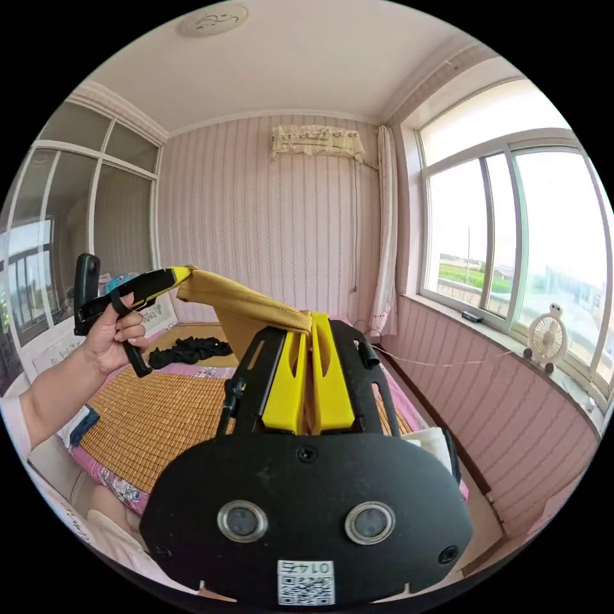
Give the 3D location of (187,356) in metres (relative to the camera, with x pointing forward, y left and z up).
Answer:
(1.189, 0.929, -0.335)

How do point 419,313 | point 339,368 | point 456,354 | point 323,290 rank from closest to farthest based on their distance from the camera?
1. point 339,368
2. point 456,354
3. point 419,313
4. point 323,290

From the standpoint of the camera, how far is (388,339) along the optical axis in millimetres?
2083

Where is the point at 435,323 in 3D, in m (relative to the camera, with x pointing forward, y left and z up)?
(1.267, -1.058, -0.089)

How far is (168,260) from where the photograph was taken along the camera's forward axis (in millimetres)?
1698

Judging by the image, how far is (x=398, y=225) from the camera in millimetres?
1447

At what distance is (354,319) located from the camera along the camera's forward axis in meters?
2.061

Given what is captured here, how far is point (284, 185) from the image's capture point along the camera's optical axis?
1.467 metres

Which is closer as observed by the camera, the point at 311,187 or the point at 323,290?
the point at 311,187

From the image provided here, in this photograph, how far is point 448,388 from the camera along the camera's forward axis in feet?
3.559

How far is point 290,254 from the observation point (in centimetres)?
174.0

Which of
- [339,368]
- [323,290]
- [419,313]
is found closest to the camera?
[339,368]

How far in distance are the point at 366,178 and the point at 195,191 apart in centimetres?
176.8

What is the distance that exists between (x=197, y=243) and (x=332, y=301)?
5.295ft

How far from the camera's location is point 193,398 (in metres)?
0.858

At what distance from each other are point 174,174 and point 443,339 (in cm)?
312.7

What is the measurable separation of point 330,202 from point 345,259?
591 millimetres

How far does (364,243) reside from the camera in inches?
67.08

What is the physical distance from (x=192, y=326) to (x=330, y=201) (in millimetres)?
1982

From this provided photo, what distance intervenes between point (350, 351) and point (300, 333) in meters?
0.032

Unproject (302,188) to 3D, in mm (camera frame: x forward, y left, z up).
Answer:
(1482, 47, 1191)

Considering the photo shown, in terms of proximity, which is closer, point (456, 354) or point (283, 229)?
point (456, 354)

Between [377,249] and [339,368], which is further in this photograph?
[377,249]
